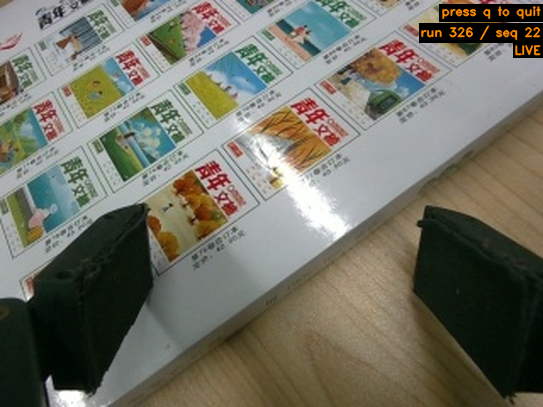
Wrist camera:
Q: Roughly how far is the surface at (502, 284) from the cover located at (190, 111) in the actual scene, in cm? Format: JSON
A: {"value_cm": 10.1}
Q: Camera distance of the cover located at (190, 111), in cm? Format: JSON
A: {"value_cm": 12.5}
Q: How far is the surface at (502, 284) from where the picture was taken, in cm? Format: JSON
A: {"value_cm": 6.3}
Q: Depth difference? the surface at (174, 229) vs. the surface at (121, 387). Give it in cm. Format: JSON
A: {"value_cm": 2.3}
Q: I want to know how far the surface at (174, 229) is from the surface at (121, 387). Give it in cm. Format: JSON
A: {"value_cm": 4.3}
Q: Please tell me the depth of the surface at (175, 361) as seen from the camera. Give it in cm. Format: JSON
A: {"value_cm": 9.5}
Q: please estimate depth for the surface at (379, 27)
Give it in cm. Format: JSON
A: {"value_cm": 12.7}
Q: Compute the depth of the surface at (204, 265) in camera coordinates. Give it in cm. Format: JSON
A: {"value_cm": 10.2}
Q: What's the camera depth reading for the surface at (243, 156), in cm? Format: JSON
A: {"value_cm": 11.4}
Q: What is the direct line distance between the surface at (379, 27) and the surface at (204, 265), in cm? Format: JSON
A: {"value_cm": 9.8}
